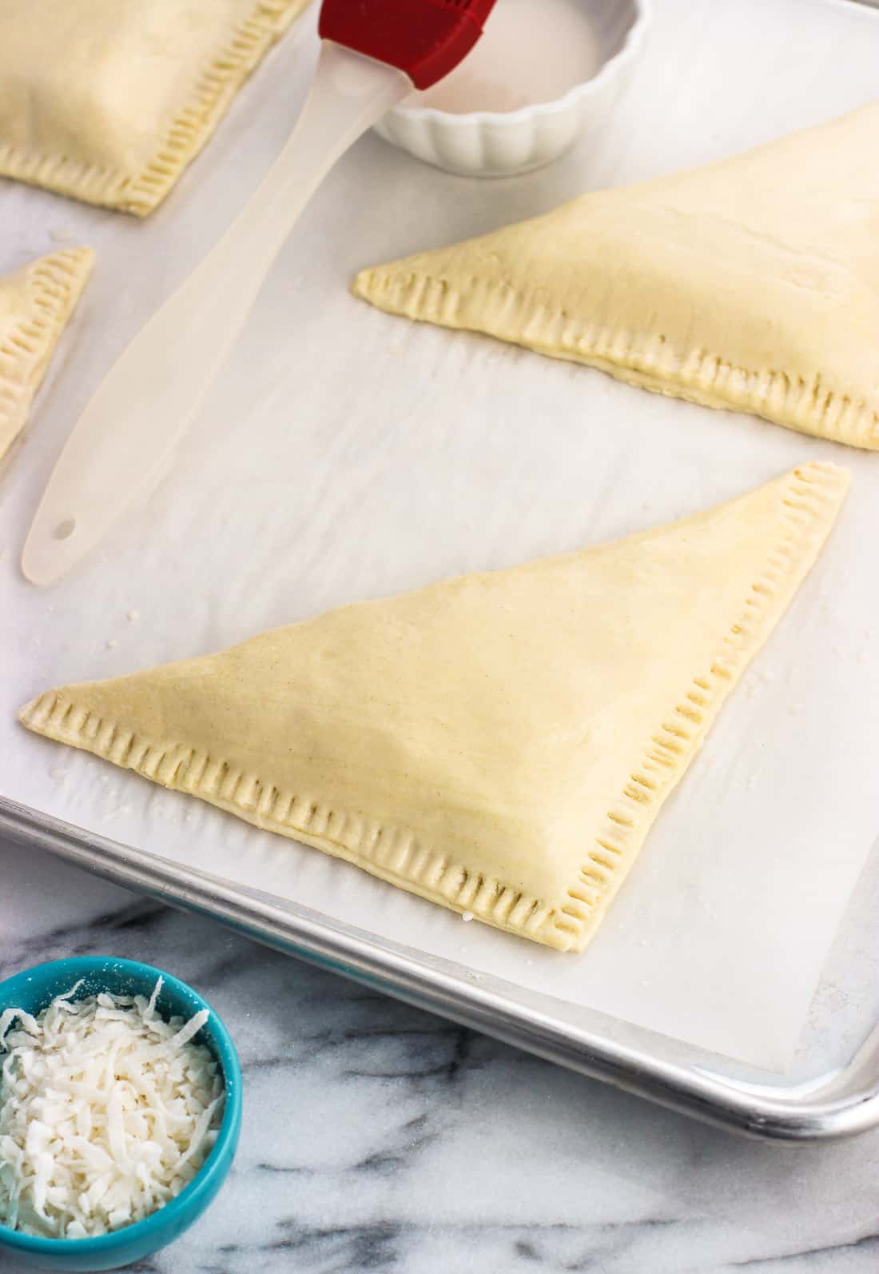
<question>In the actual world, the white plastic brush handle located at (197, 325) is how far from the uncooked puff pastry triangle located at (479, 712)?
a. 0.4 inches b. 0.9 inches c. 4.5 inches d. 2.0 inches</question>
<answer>c</answer>
